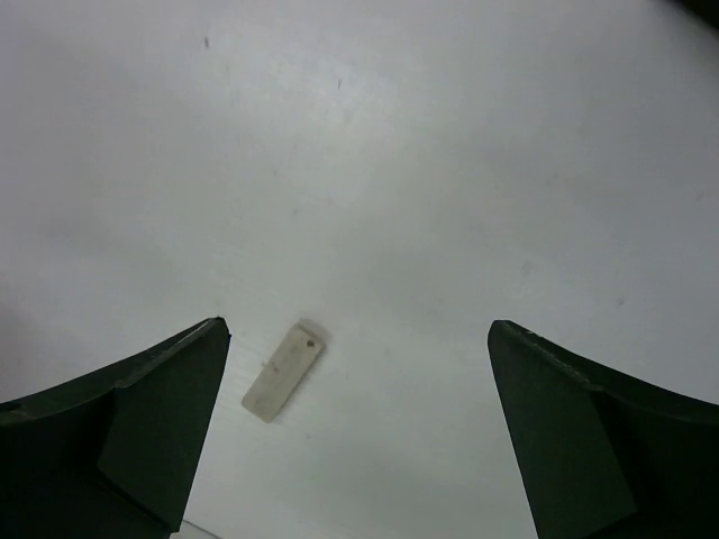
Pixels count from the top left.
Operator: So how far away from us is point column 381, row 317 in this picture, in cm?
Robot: around 24.6 cm
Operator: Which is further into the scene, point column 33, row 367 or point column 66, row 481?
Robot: point column 33, row 367
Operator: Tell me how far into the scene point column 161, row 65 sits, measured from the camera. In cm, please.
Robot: around 25.4 cm
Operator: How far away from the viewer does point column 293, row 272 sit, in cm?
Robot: around 25.0 cm
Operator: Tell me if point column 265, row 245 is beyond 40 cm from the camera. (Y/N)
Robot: N
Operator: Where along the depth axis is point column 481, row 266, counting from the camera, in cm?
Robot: around 24.0 cm
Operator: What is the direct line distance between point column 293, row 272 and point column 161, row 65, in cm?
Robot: around 14.3 cm
